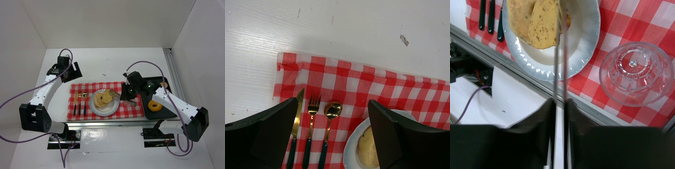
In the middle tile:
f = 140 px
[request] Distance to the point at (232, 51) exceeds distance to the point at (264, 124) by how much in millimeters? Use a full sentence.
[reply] Relative to the camera, the point at (232, 51) is deeper than the point at (264, 124) by 157 mm.
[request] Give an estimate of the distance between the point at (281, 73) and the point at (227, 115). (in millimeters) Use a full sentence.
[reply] The distance of the point at (281, 73) from the point at (227, 115) is about 138 mm.
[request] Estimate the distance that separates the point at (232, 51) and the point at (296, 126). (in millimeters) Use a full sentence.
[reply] The real-world distance between the point at (232, 51) and the point at (296, 126) is approximately 185 mm.
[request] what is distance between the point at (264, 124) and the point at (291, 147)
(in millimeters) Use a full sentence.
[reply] The actual distance between the point at (264, 124) and the point at (291, 147) is close to 257 mm.
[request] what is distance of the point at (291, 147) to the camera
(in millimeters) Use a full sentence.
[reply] The camera depth at the point at (291, 147) is 303 mm.
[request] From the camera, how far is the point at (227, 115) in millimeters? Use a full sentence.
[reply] The estimated depth of the point at (227, 115) from the camera is 259 mm.
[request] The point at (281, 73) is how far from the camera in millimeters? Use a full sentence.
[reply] The distance from the camera to the point at (281, 73) is 238 mm.
